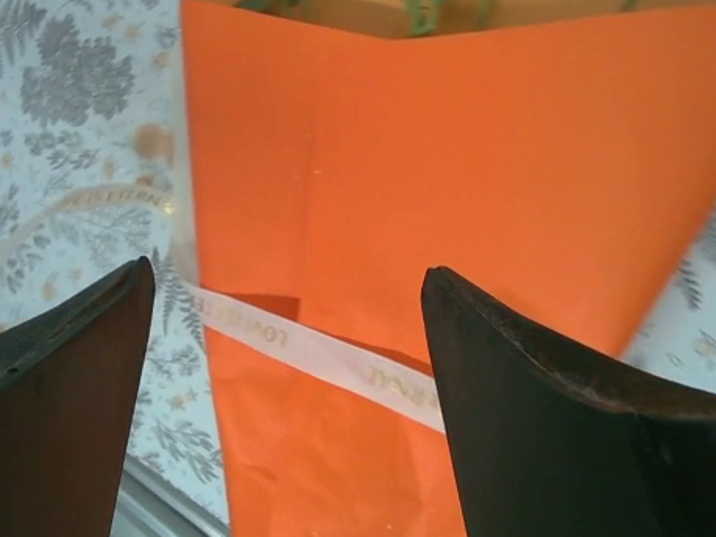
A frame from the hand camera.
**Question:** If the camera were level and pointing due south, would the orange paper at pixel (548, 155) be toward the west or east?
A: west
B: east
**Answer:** A

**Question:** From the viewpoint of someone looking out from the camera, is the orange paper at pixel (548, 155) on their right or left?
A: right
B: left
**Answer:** A

